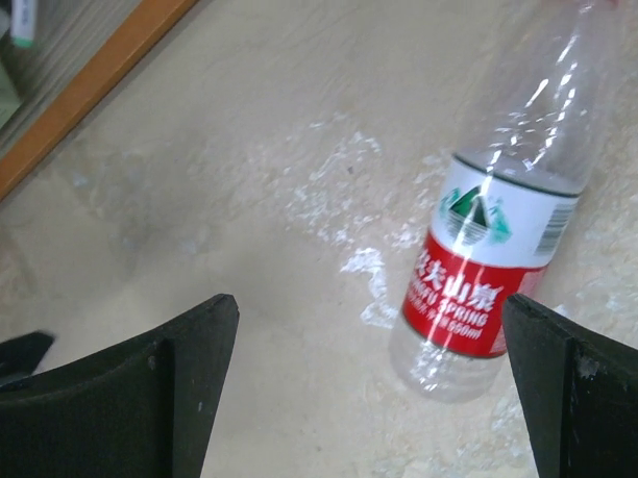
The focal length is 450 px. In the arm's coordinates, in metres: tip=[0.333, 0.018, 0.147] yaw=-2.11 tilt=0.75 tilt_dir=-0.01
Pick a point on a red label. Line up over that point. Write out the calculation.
Red label: at (461, 288)
Going straight down, the gripper lands at: (438, 251)
Error right in the picture: about 0.012 m
Error up in the picture: about -0.017 m
Picture right, in the arm's axes = (cos(yaw), sin(yaw)) = (cos(-2.11), sin(-2.11)) = (-0.513, -0.858)
Picture up, in the arm's axes = (-sin(yaw), cos(yaw)) = (0.858, -0.513)
Move = error right * picture right + error up * picture up = 0.012 * (-0.513, -0.858) + (-0.017) * (0.858, -0.513) = (-0.021, -0.002) m
Goal = tip + move = (0.333, 0.018) + (-0.021, -0.002) = (0.312, 0.016) m
Distance to move = sqrt((-0.021)^2 + (-0.002)^2) = 0.021 m
Already lined up (within 0.02 m)? 0.021 >= 0.02, so no
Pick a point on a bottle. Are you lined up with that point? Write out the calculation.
Bottle: at (437, 354)
Going straight down, the gripper lands at: (438, 251)
Error right in the picture: about 0.001 m
Error up in the picture: about -0.054 m
Picture right, in the arm's axes = (cos(yaw), sin(yaw)) = (cos(-2.11), sin(-2.11)) = (-0.513, -0.858)
Picture up, in the arm's axes = (-sin(yaw), cos(yaw)) = (0.858, -0.513)
Move = error right * picture right + error up * picture up = 0.001 * (-0.513, -0.858) + (-0.054) * (0.858, -0.513) = (-0.047, 0.027) m
Goal = tip + move = (0.333, 0.018) + (-0.047, 0.027) = (0.286, 0.045) m
Distance to move = sqrt((-0.047)^2 + 0.027^2) = 0.054 m
Lined up (within 0.02 m)? 0.054 >= 0.02, so no
